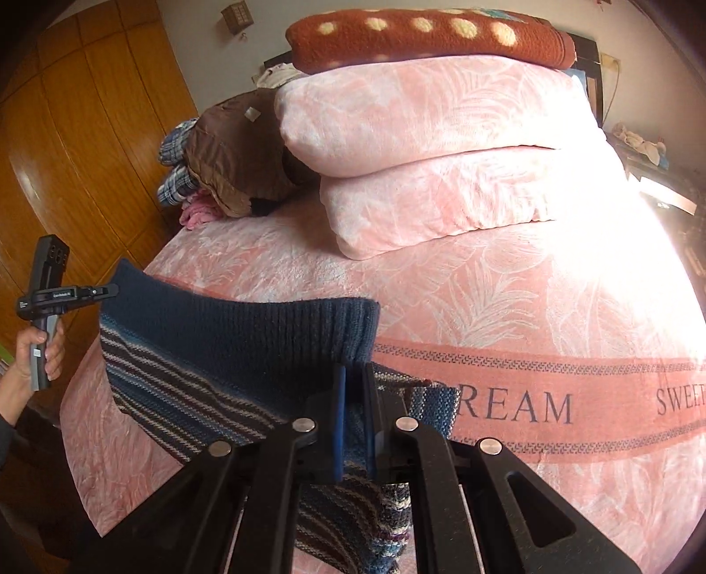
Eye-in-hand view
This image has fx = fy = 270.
- Work out how far the spot at pixel 377,317 is from the camera's viewpoint. No need to be exact. Say it as you would aloud.
- fourteen centimetres
- The spot at pixel 331,421 is how far from the camera? No need to be exact. Say it as you would aloud.
- eight centimetres
- Is the spot at pixel 254,178 at less than 40 centimetres from the camera?
- no
- Find the depth of the spot at pixel 313,110. No need to be exact. Say it as you would aloud.
- thirty-three centimetres
- Tell me the distance between the spot at pixel 377,317 and the spot at pixel 293,455. No need to be exact. Say it as you would aloud.
- nine centimetres
- the depth at the spot at pixel 293,455? No need to be exact. Say it as you would aloud.
- six centimetres
- What's the spatial distance between the spot at pixel 254,178 and the spot at pixel 153,154? No need to be exact. Say it as you would aloud.
- one hundred sixty centimetres
